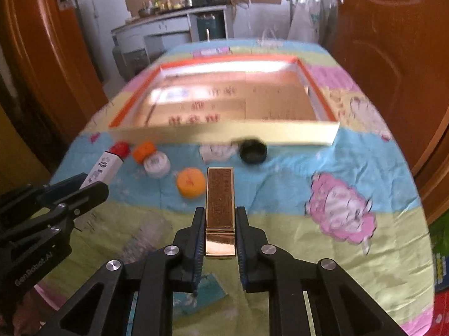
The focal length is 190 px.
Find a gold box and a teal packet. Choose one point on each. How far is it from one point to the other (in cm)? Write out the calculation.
Gold box: at (220, 208), depth ≈ 11.3 cm
Teal packet: at (203, 292), depth ≈ 11.6 cm
Offset across the image ≈ 6.8 cm
Depth offset = 11.6 − 11.3 = 0.3 cm
Straight-line distance = √(offset across the image² + depth offset²) = √(6.8² + 0.3²) = 6.8 cm
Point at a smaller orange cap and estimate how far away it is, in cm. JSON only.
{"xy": [144, 151], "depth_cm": 20.7}
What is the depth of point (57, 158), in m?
0.249
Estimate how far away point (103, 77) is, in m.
2.346
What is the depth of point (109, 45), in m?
1.966
